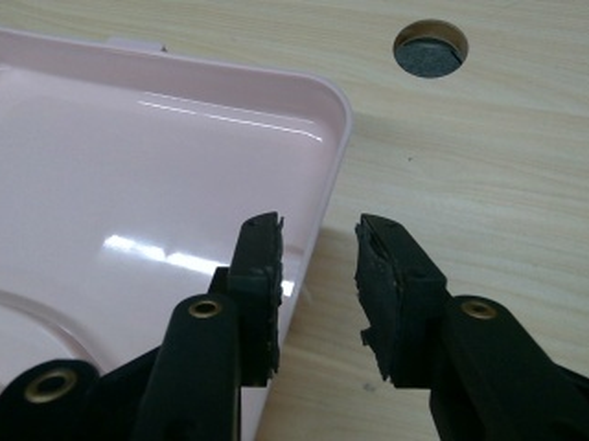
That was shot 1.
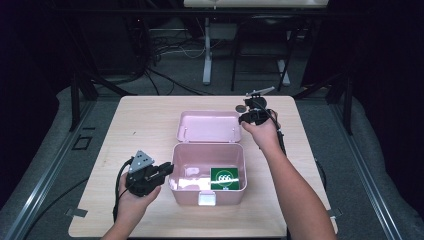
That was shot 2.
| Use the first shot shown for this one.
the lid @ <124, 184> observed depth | 18.6 cm |
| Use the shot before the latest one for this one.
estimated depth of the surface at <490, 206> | 23.7 cm |
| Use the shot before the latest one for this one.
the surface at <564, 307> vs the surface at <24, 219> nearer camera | The surface at <24, 219> |
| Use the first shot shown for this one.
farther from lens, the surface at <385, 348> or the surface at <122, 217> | The surface at <122, 217> |
